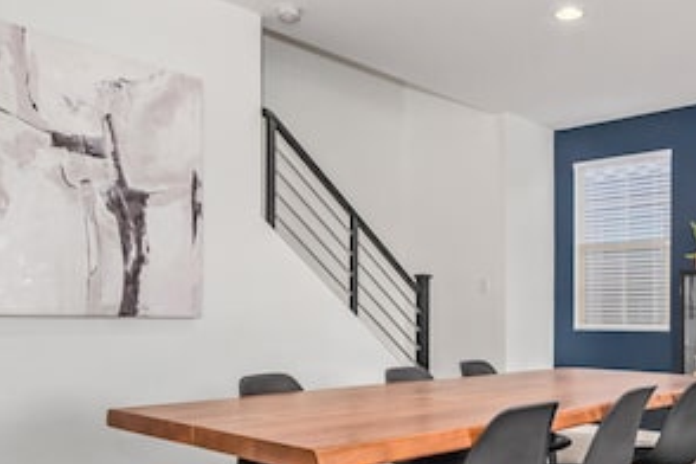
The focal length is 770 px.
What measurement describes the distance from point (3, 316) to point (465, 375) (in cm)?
225

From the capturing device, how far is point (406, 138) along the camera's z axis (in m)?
6.57

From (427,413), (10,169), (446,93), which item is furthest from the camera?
(446,93)

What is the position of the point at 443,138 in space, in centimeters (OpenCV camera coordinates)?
(84, -78, 667)

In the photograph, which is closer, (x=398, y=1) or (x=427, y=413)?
(x=427, y=413)

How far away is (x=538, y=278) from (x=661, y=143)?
1.52 m

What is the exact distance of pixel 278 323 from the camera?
450 centimetres

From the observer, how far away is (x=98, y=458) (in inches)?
148

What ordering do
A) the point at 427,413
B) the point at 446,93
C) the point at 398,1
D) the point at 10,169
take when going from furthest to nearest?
1. the point at 446,93
2. the point at 398,1
3. the point at 10,169
4. the point at 427,413

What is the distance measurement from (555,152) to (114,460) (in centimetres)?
477

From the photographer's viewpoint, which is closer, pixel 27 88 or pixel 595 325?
pixel 27 88

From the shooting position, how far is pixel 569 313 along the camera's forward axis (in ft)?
22.1

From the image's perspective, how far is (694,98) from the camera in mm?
5835

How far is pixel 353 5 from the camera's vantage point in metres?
4.39

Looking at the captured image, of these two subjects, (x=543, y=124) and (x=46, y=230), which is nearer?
(x=46, y=230)

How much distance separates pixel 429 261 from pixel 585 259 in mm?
1423

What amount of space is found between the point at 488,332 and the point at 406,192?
53.9 inches

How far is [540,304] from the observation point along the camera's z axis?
6.71 metres

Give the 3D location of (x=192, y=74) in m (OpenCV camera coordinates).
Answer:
(-0.78, -0.80, 4.29)

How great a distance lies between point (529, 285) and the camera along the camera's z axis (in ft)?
21.7

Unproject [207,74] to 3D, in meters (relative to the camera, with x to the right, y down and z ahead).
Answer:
(-0.72, -0.81, 4.35)

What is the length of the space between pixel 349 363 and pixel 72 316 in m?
1.73

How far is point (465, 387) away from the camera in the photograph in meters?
3.14
